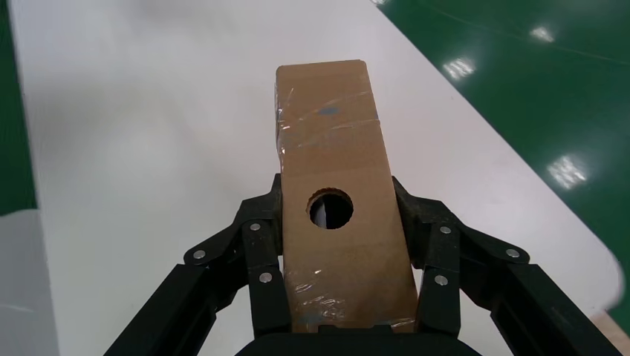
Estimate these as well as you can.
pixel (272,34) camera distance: 517mm.
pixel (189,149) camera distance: 425mm.
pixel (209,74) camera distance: 480mm.
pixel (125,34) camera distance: 519mm.
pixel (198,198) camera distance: 394mm.
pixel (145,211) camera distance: 388mm.
